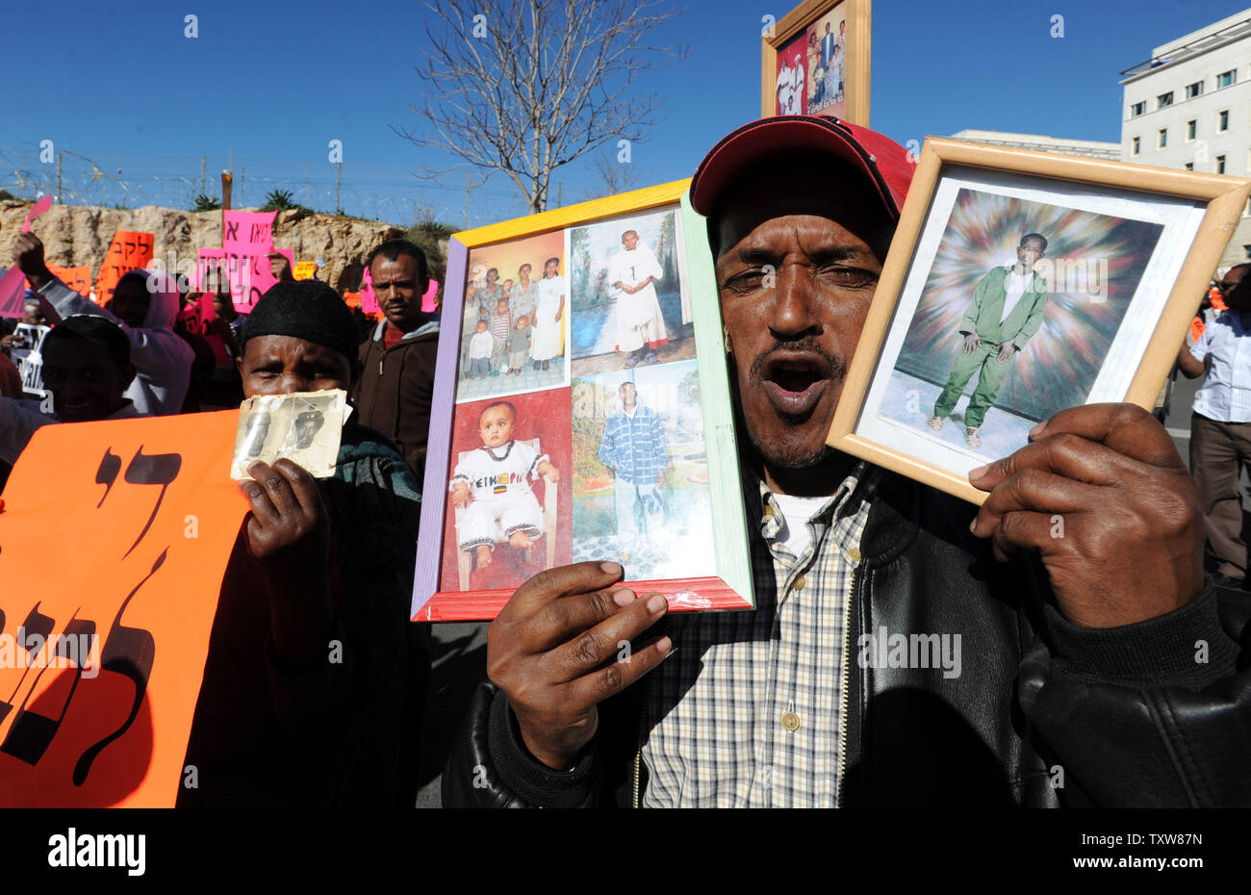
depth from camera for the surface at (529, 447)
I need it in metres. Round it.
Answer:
0.91 m
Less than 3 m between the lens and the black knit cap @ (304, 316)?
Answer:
yes
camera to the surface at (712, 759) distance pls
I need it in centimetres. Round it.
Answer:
93 cm
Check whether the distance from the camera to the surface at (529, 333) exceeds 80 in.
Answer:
no
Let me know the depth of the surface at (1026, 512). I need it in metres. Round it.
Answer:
0.77 m
